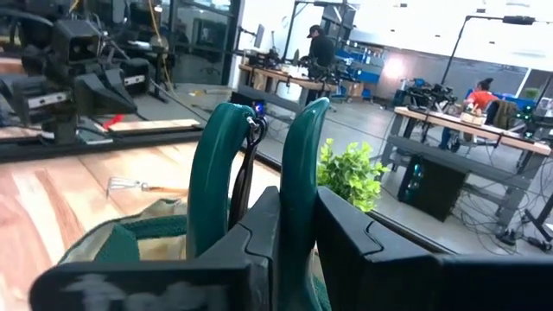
depth to the person at <321, 50>: 3.76 m.
